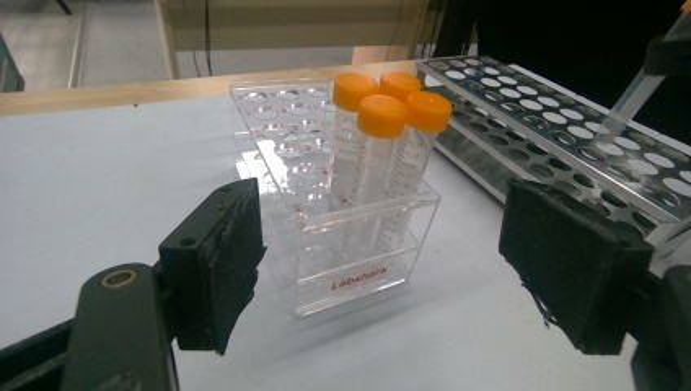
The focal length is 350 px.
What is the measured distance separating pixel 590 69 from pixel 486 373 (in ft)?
3.993

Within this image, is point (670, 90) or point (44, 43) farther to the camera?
point (44, 43)

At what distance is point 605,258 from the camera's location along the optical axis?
6.7cm

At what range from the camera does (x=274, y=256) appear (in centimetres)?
23.2

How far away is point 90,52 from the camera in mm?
2135

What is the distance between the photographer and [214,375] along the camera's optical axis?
17.2 centimetres

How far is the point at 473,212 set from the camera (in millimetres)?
293

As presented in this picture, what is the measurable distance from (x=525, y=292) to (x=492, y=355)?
5.9cm

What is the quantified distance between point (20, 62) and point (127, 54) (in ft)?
1.708

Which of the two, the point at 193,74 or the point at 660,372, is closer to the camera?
the point at 660,372

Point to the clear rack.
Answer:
(326, 191)

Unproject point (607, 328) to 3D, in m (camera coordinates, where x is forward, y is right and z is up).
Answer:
(0.071, 0.053, -0.027)

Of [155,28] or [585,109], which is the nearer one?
[585,109]

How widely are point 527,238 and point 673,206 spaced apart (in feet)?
0.603

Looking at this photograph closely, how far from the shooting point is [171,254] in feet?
0.212

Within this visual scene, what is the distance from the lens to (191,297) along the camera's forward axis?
2.64 inches

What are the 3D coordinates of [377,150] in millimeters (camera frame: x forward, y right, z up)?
(155, 15, 19)

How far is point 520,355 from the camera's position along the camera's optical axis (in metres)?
0.200
